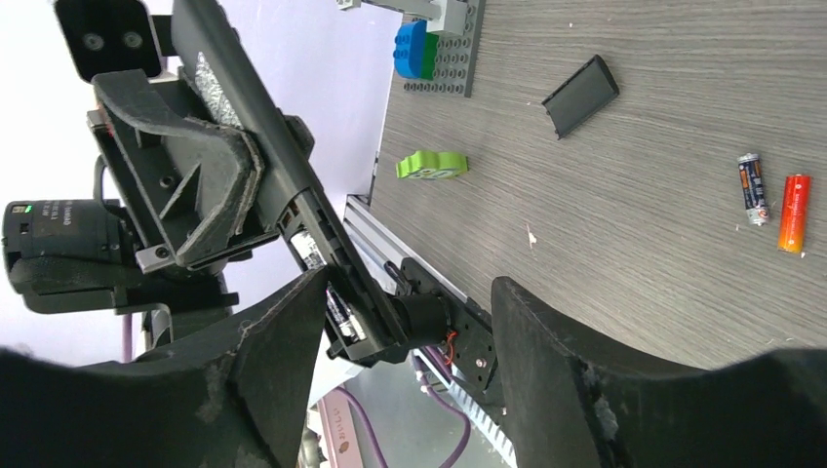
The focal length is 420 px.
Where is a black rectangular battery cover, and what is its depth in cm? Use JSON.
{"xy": [590, 90], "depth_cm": 33.6}
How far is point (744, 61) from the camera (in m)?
0.26
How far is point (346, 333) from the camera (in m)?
0.15
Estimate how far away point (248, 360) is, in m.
0.08
